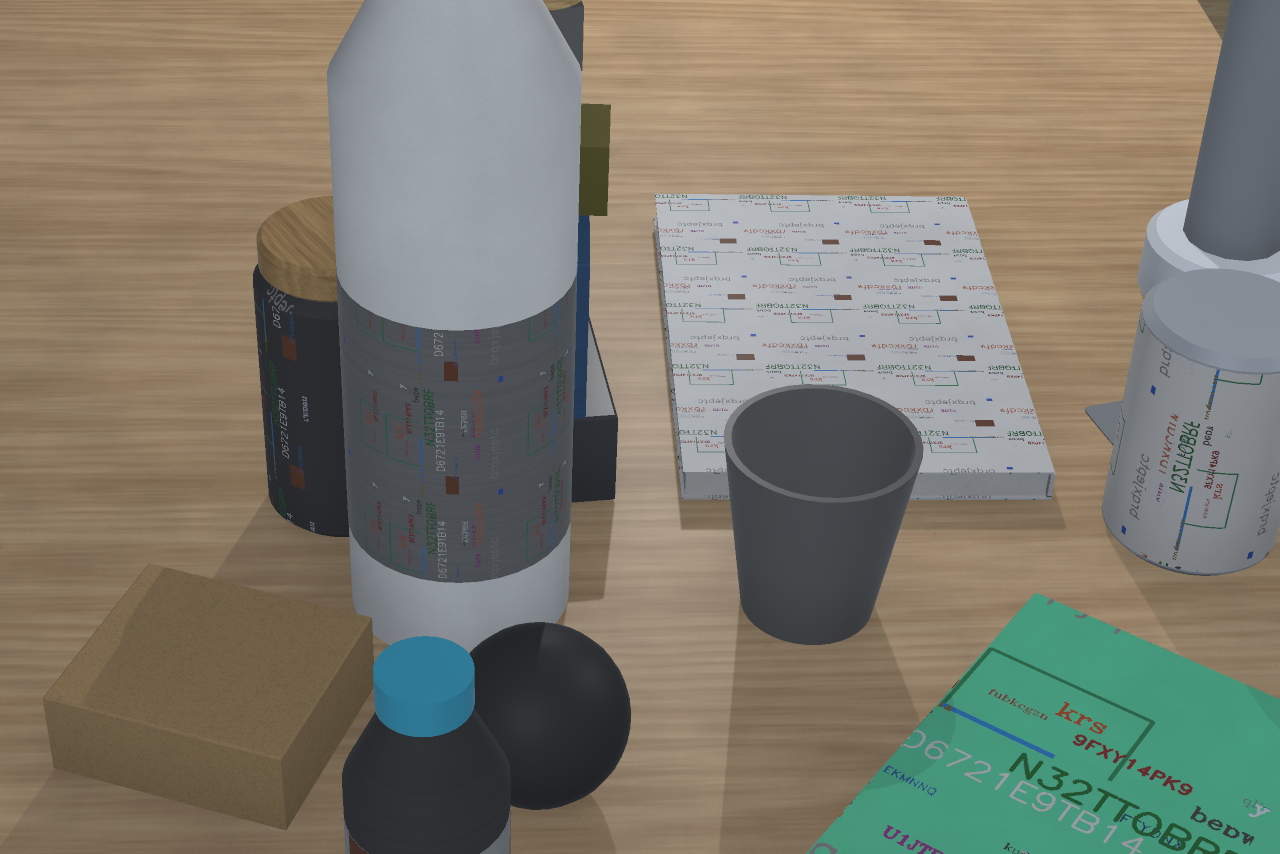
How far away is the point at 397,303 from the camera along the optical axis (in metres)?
0.782

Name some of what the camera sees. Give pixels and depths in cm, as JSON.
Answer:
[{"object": "cup", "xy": [813, 541], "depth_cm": 84.9}, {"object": "ball", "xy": [552, 711], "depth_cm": 77.1}]

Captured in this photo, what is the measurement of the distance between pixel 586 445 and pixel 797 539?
127mm

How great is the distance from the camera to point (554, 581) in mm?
880

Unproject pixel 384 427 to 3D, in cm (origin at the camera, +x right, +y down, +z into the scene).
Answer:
(-9.3, 0.0, 81.7)

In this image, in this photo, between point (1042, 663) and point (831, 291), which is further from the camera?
point (831, 291)

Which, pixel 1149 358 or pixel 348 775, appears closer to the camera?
pixel 348 775

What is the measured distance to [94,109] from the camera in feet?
4.022

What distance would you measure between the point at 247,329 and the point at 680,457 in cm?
22.3

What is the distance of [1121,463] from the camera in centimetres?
93.1

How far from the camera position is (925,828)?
2.537 feet

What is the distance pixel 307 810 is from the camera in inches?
31.77

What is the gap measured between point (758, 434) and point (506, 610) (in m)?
0.123

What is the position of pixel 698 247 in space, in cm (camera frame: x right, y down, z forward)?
(2.9, -8.9, 110.4)

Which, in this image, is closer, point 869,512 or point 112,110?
point 869,512

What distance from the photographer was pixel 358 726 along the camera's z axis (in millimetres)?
843

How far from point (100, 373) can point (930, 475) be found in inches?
14.93

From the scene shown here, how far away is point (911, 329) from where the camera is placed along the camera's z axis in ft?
3.449
